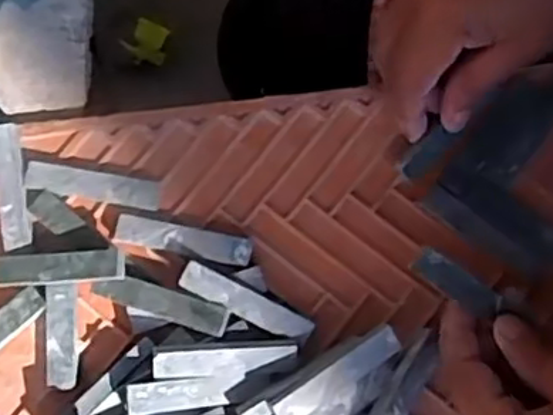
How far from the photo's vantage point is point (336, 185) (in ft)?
1.272

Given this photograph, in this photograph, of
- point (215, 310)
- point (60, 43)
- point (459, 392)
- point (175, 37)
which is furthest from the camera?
point (175, 37)

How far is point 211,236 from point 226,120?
0.190 ft

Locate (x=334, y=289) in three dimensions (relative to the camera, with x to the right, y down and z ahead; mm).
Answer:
(27, 38, 381)

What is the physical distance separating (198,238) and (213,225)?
0.51 inches

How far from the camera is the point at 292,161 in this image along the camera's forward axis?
39.0cm

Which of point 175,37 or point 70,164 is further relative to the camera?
point 175,37

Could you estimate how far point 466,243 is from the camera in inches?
14.98

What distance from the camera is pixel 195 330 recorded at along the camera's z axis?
1.192 ft

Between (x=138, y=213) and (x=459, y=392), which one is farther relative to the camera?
(x=138, y=213)

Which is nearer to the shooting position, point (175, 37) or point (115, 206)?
point (115, 206)

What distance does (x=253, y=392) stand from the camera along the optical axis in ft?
1.180

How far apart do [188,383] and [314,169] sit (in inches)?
4.54

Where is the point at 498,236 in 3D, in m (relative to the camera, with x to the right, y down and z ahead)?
(0.103, 0.014, 0.379)

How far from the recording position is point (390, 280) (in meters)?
0.380

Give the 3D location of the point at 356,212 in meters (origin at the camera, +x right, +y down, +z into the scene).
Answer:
(0.038, 0.002, 0.386)

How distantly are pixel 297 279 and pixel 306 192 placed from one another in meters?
0.041

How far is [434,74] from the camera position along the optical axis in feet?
1.118

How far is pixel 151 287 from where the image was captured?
365mm

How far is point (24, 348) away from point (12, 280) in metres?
0.032

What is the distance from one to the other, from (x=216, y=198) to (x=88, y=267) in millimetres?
68

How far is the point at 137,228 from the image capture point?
14.83 inches

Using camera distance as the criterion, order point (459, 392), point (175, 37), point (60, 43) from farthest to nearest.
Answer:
1. point (175, 37)
2. point (60, 43)
3. point (459, 392)
